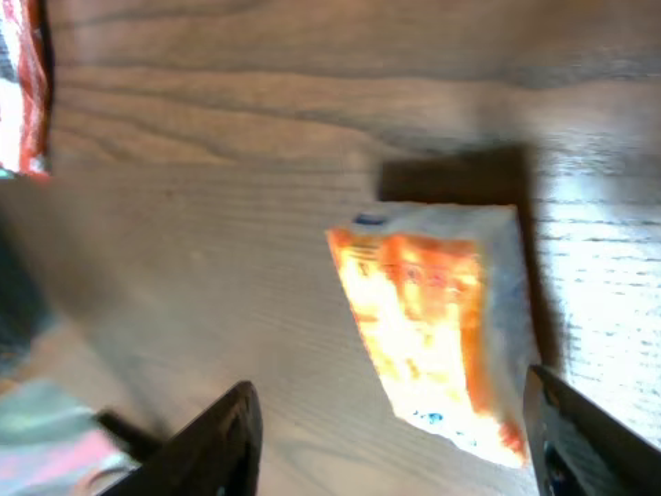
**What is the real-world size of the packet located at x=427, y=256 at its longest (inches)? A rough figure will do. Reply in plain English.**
Measured along its longest side, the packet located at x=427, y=256 is about 3 inches.

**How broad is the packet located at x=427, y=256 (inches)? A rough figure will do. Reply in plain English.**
Edge to edge, the packet located at x=427, y=256 spans 2 inches.

